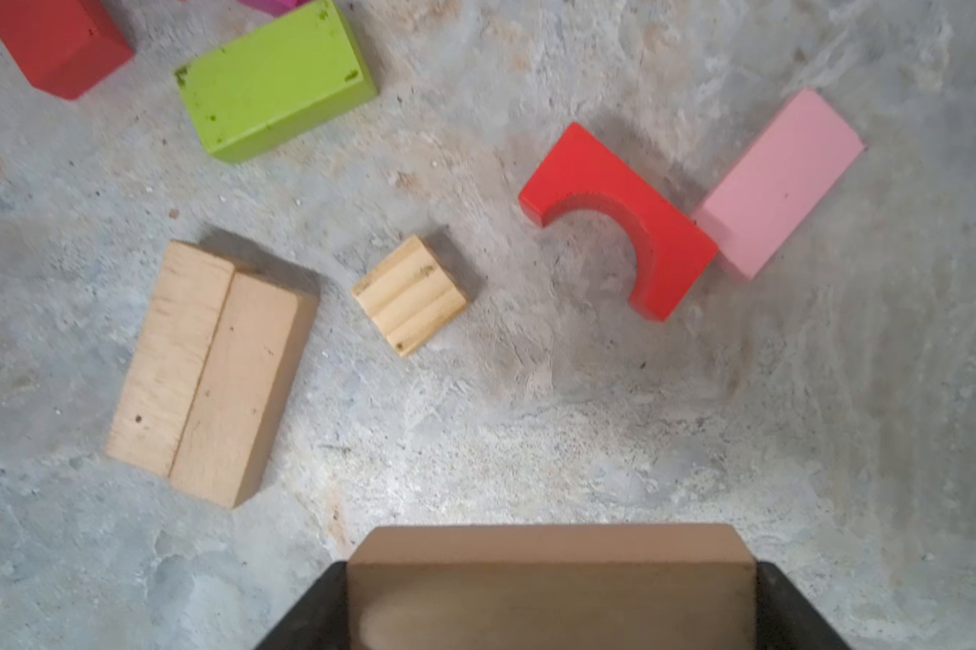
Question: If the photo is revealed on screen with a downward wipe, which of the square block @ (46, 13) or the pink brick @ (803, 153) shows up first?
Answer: the square block

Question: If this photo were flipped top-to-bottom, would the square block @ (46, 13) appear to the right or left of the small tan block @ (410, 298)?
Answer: left

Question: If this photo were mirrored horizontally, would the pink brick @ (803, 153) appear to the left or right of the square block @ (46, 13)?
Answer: left

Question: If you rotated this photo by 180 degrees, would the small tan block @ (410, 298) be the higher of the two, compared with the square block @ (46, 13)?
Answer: yes

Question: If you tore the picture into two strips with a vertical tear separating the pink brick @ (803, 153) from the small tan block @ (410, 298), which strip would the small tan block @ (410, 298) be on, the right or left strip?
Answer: left

